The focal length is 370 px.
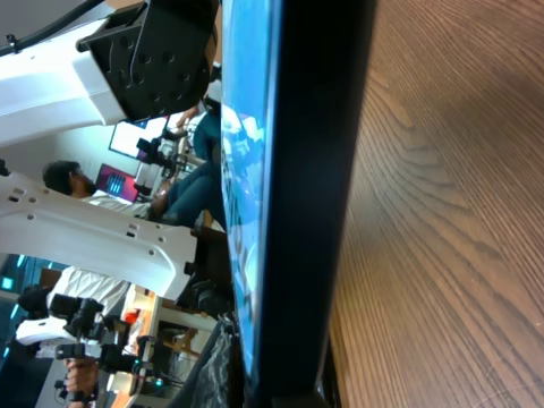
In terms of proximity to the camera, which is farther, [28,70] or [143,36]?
[28,70]

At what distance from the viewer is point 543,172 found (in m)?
0.26

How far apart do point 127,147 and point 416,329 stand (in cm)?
281.9

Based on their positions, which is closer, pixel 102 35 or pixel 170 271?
pixel 102 35

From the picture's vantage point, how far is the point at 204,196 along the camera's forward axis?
180.8cm

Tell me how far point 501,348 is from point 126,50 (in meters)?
0.30

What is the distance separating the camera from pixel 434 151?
365 millimetres

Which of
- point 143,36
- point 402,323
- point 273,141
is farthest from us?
point 402,323

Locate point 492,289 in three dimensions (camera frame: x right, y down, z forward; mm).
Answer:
(157, 61, 266)

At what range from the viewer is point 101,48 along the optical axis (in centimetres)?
21.6

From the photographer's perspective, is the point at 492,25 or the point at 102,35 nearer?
the point at 102,35

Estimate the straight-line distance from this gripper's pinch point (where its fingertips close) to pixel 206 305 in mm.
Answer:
300

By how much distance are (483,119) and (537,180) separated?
3.29 inches

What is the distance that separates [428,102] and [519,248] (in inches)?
7.73

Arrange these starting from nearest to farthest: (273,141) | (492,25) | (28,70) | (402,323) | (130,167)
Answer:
(273,141) < (28,70) < (402,323) < (492,25) < (130,167)

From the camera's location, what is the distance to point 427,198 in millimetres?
351

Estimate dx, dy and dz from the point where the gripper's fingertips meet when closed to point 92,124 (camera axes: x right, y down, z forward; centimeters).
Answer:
(-12.0, -8.9, 15.2)

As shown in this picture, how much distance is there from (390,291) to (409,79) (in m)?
0.25

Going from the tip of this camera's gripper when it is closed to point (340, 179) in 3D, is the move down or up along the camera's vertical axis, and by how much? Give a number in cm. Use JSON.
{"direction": "up", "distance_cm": 3.8}

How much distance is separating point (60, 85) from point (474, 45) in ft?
1.22

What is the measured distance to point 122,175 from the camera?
9.176 feet

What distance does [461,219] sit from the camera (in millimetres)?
309

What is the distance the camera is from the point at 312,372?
6.2cm

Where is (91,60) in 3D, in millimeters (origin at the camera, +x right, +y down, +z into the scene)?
(-109, -87, 217)

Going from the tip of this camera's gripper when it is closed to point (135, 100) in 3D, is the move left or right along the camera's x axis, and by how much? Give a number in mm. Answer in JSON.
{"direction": "left", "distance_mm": 83}

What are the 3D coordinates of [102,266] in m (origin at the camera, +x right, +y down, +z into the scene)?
(-0.168, 0.062, 0.358)

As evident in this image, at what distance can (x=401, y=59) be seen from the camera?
18.64 inches
